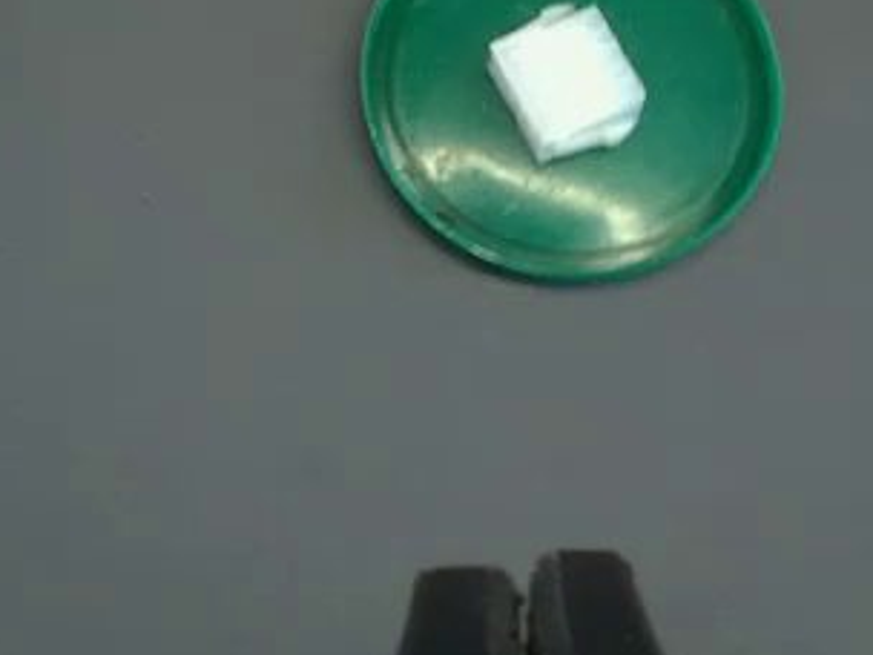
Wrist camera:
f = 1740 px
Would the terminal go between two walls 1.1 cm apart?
Nope

